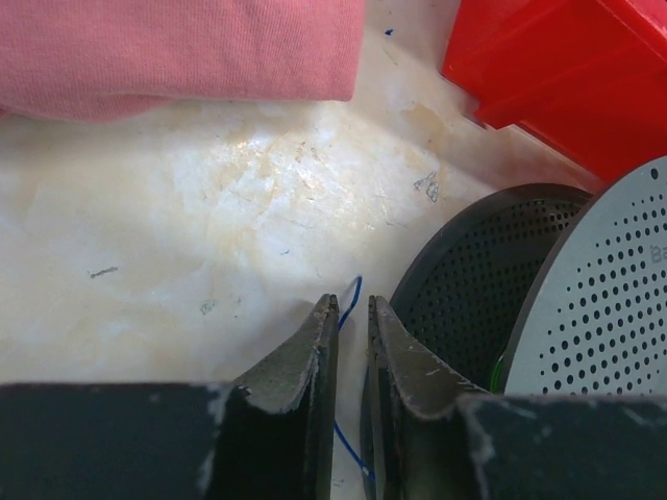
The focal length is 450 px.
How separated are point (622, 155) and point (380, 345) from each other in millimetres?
154

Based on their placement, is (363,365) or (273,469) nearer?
(273,469)

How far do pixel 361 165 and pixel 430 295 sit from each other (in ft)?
0.185

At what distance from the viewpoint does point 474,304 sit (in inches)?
7.08

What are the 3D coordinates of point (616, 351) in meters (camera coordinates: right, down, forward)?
(0.078, 0.028, 0.120)

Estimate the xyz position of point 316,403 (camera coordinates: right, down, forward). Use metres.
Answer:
(-0.003, 0.026, 0.075)

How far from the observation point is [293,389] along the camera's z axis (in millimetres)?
77

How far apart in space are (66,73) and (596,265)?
13.6 cm

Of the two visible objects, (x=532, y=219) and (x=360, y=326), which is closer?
(x=360, y=326)

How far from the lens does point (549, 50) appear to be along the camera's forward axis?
0.138 meters

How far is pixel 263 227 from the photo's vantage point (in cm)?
15.1

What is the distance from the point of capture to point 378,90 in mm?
170

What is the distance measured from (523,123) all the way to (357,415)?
139 millimetres

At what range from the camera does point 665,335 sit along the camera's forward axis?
12.9cm

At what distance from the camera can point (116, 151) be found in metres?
0.135

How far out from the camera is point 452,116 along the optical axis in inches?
7.20

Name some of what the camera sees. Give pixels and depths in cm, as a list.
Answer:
- perforated grey spool [634, 291]: 12.4 cm

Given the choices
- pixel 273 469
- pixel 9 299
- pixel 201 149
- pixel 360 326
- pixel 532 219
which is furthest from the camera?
pixel 532 219
